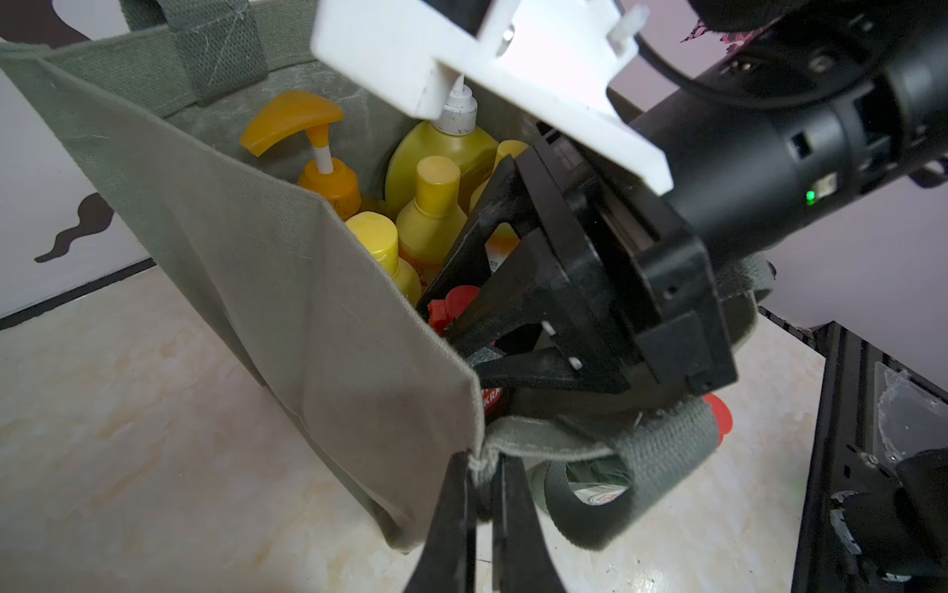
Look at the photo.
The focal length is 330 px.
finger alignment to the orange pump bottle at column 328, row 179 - 9 cm to the left; 5 cm up
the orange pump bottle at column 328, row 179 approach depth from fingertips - 15 cm
